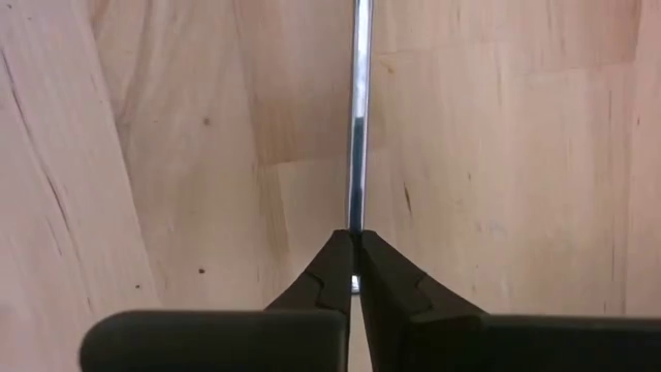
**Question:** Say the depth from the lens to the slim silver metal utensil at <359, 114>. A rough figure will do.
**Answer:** ~103 mm.

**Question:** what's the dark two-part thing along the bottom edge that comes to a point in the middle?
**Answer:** a gripper's fingers

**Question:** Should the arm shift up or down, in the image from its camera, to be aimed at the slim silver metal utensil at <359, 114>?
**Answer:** Up.

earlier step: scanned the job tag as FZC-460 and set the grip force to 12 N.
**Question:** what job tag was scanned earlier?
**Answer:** the job tag scanned was FZC-460.

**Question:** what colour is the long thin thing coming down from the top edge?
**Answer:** it's a shiny silver colour.

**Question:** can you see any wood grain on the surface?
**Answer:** yes, the surface has visible wood grain.

